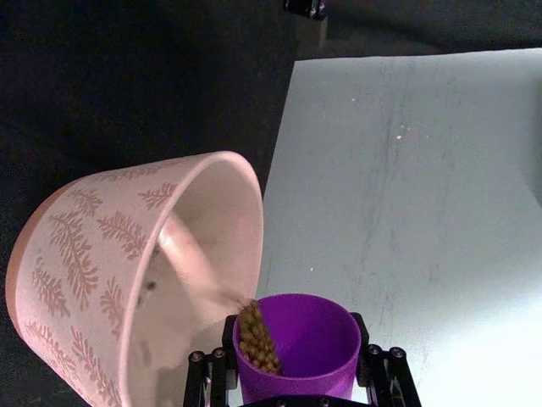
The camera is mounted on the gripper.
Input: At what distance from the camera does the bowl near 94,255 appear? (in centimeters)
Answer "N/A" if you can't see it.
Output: 11.8 centimeters
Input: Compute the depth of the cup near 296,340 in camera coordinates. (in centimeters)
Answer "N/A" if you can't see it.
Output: 16.5 centimeters
